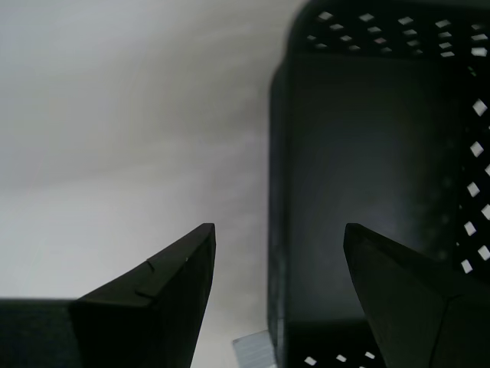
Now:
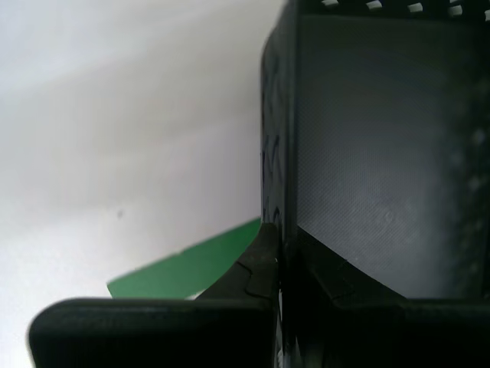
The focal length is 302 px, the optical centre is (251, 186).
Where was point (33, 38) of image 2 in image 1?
out of view
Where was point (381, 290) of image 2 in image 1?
on the gripper
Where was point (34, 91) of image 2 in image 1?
out of view
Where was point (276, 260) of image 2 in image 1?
on the gripper
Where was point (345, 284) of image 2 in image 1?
on the gripper
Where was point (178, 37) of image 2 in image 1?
out of view
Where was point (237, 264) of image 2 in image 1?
on the gripper
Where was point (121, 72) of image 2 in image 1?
out of view
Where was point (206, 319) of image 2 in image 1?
on the gripper
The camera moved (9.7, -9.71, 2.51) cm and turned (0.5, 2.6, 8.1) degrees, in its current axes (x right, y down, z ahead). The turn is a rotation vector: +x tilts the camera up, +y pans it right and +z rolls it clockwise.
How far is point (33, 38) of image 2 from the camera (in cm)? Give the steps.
Same point in image 1: out of view, so can't triangulate
Estimated depth ≈ 12.7 cm
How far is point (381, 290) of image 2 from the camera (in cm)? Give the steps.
Same point in image 1: it moves with the camera, so can't triangulate
Estimated depth ≈ 6.0 cm
